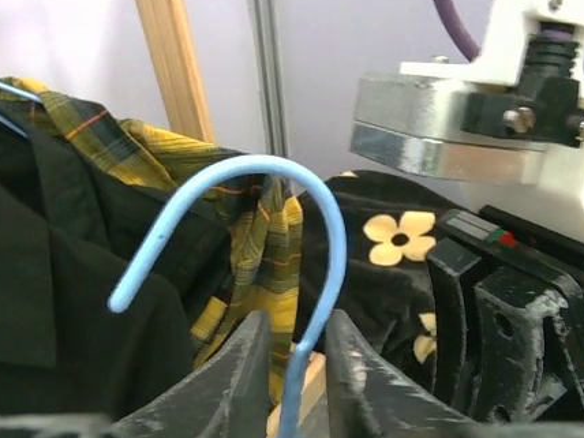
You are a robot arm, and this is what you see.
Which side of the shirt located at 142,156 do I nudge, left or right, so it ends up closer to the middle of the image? left
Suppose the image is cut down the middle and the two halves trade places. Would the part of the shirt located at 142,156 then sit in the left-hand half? no
